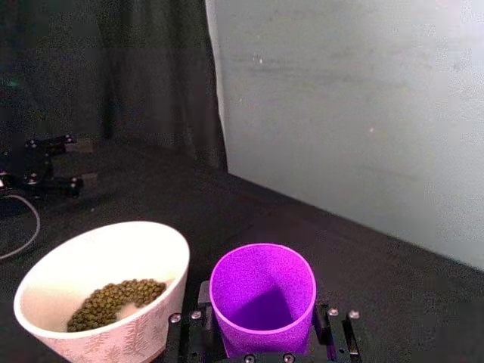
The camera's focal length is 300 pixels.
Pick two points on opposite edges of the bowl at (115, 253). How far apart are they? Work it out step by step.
True size: about 12.7 cm
Edge pixels: (17, 292), (184, 292)
Size in the image = 184 - 17 = 167 px
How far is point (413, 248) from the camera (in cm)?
35.5
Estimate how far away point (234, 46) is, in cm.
84.7
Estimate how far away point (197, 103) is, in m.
0.919
